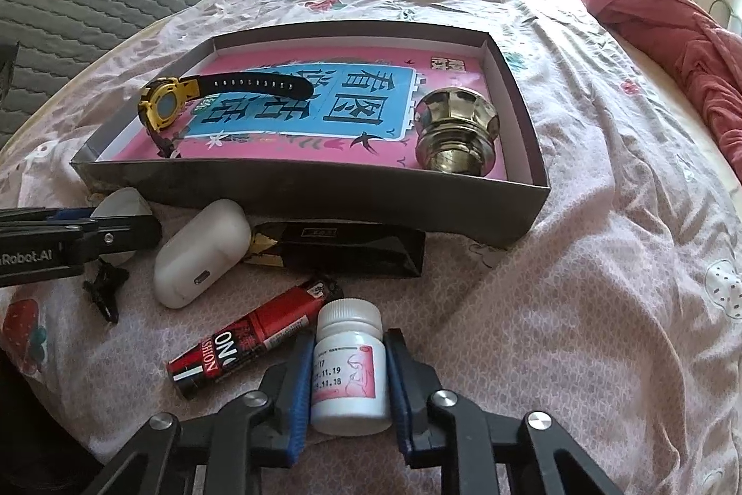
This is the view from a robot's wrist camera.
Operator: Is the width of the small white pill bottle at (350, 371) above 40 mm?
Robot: No
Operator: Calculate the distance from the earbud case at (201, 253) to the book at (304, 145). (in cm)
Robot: 8.8
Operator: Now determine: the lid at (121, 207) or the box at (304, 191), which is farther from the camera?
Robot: lid
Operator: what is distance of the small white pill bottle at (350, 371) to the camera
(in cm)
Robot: 9.3
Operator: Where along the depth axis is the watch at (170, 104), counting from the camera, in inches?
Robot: 7.8
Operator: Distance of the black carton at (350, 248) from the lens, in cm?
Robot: 13.0
